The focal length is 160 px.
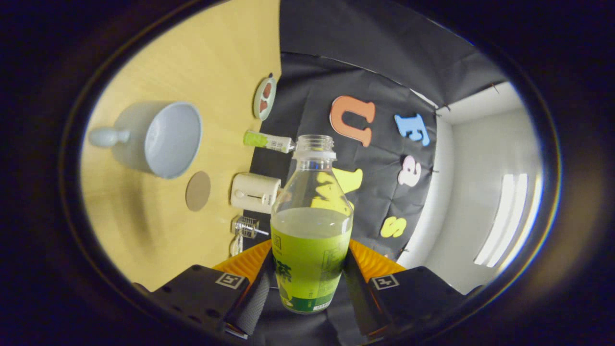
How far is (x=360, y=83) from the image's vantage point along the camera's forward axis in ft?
2.580

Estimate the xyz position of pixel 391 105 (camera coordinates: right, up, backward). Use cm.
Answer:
(56.0, 57.2, -86.7)

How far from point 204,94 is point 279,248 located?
32.7 cm

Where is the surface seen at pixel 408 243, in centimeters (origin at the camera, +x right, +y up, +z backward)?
(90.5, -73.0, -110.6)

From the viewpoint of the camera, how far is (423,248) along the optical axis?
116.7 cm

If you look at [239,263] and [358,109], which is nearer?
[239,263]

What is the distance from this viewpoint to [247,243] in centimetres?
82.1

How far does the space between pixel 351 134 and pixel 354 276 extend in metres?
0.879

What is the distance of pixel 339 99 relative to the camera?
79.5 cm

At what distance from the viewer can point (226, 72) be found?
23.5cm

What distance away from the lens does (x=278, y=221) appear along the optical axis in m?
0.093

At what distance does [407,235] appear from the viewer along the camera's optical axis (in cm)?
108.0

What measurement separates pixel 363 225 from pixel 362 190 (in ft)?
0.935

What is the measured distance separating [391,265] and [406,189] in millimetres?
1134

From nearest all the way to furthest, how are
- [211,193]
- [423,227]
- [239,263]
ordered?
1. [239,263]
2. [211,193]
3. [423,227]

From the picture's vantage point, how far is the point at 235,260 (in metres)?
0.085

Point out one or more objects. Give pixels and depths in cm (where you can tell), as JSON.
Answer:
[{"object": "green-capped tube", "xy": [268, 141], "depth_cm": 51.8}, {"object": "pale cup", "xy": [158, 139]}, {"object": "small round dish", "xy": [264, 97], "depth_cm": 51.7}, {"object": "round brown coaster", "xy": [198, 191], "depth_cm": 28.9}, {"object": "wooden desk", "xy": [211, 53]}, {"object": "bottle", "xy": [311, 226], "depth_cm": 8.6}]

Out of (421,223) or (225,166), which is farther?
(421,223)
